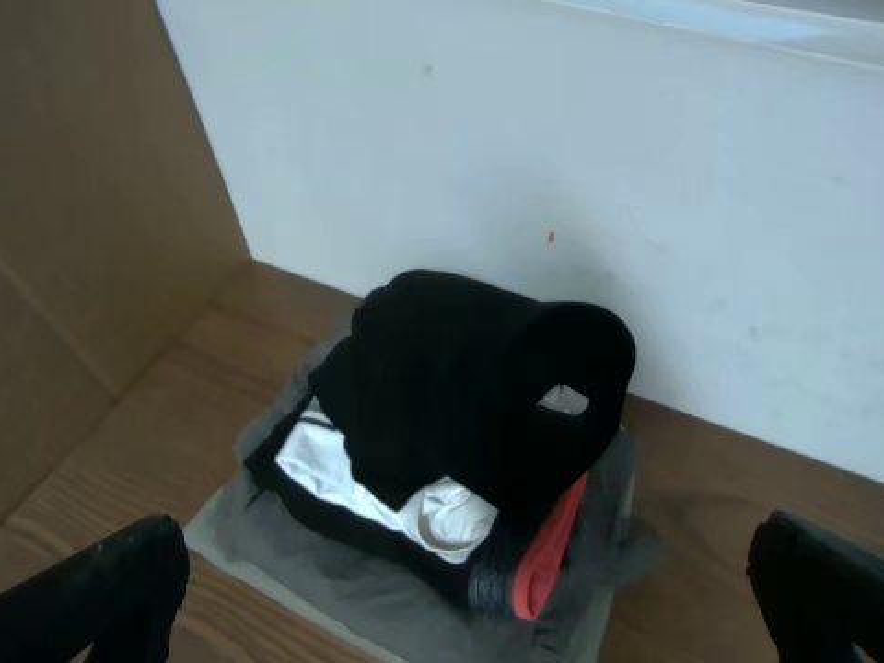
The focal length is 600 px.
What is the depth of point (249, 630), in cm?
46.3
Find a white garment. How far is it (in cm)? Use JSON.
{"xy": [444, 518], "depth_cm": 42.9}
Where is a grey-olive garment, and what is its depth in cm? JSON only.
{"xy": [343, 588], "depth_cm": 43.3}
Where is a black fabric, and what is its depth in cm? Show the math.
Pixel: (444, 367)
Opposite edges: (317, 369), (614, 432)
Span in pixels = √((614 - 317)² + (432 - 369)²) = 304 px
Actual span ≈ 22.3 cm
Depth = focal length · actual span / span in pixels = 600 · 22.3 / 304 = 44.0 cm
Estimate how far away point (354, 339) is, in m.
0.465
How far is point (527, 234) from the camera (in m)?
0.509
